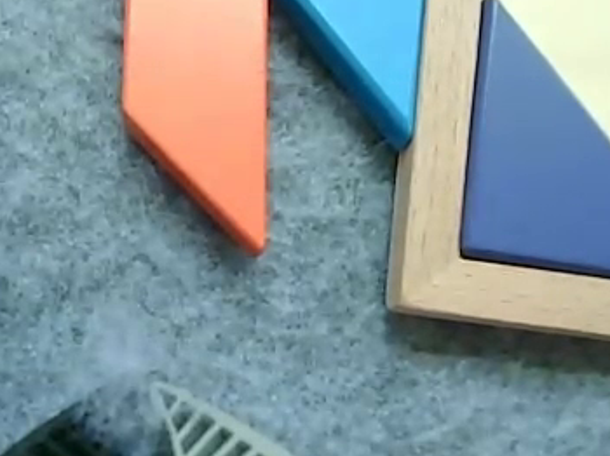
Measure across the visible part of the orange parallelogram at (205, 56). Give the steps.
Physical size ~ 2.4 cm
Edge pixels: (124, 55), (265, 57)
Apparent size = sqrt((265 - 124)**2 + (57 - 55)**2) = 141 px
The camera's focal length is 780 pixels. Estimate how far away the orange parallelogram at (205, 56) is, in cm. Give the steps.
Distance from the camera = focal length * physical size / apparent size = 780 * 2.4 / 141 = 13.3 cm
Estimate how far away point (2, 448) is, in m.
0.134
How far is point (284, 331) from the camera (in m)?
0.139
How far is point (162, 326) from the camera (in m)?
0.138
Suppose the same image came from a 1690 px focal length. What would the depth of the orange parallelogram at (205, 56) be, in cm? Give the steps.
Distance from the camera = focal length * physical size / apparent size = 1690 * 2.4 / 141 = 28.8 cm
